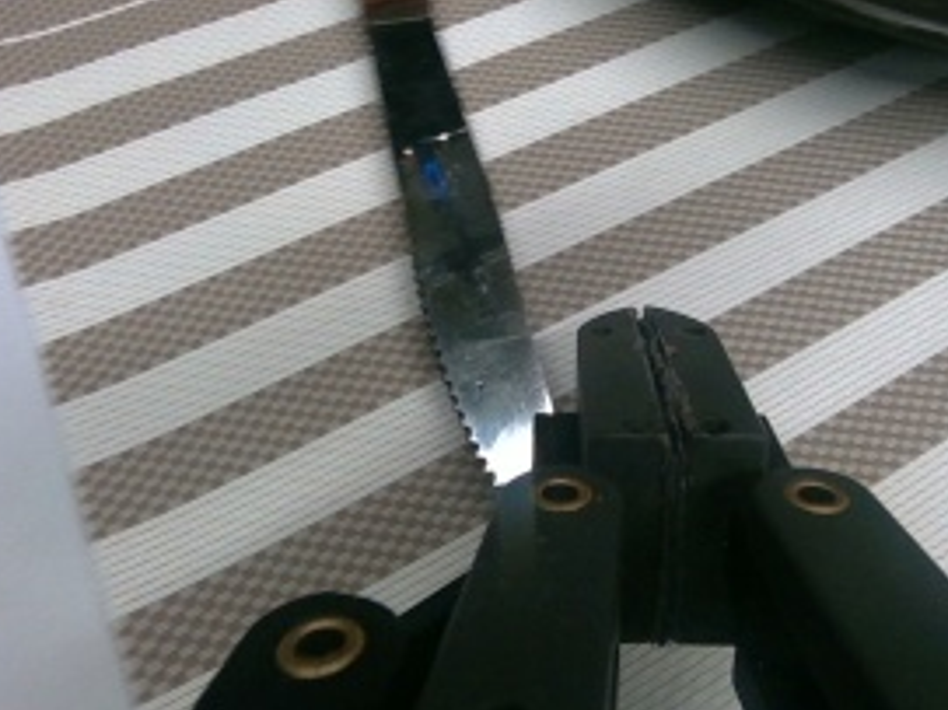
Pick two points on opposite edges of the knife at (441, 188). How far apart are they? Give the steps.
Real span ≈ 1.4 cm
Edge pixels: (402, 199), (483, 177)
Span in pixels = √((483 - 402)² + (199 - 177)²) = 84 px
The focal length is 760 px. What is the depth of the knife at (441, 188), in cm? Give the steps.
Depth = focal length · real span / span in pixels = 760 · 1.4 / 84 = 12.7 cm
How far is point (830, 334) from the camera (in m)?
0.12
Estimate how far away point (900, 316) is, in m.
0.12
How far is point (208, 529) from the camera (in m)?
0.10
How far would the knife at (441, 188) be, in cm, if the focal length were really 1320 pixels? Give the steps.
Depth = focal length · real span / span in pixels = 1320 · 1.4 / 84 = 22.0 cm
